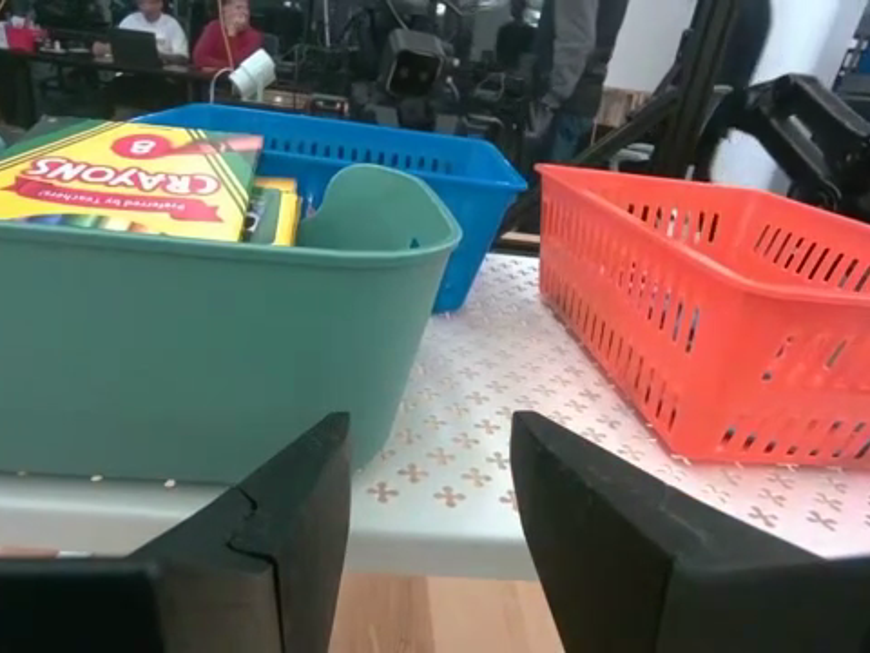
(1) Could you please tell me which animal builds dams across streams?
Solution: The beaver.
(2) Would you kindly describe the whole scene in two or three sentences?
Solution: Several plastic containers sit on a light surface patterned with small cut-outs, and one of them holds boxes of crayons. Two dark gripper fingers reach in from the bottom of the view. Behind the surface there is dark equipment, and some people can be seen in what looks like a workspace.
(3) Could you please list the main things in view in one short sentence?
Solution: I can see three plastic containers, some crayon boxes, a pale perforated surface, a dark gripper and a few people in the background.
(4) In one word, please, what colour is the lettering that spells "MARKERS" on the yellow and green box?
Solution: Red, though the lettering actually says "CRAYONS".
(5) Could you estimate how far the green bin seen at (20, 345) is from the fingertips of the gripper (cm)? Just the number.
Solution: 9.1
